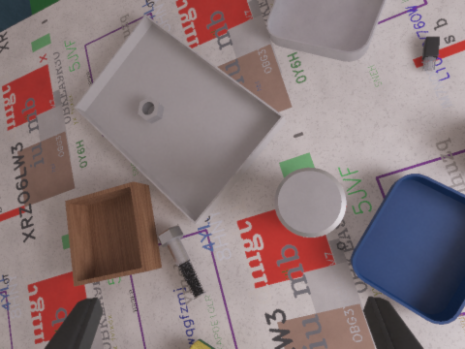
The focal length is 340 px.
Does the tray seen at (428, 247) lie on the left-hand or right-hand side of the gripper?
right
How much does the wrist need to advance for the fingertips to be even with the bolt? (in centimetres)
~23.7 cm
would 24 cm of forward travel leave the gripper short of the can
no
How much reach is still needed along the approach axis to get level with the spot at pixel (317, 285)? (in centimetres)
~19.9 cm
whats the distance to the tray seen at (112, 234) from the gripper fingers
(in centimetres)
~44.1 cm
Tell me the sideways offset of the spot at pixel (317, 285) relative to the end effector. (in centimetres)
right 10.7 cm
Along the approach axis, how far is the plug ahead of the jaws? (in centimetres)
~35.5 cm
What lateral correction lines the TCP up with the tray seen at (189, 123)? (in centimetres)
left 6.1 cm
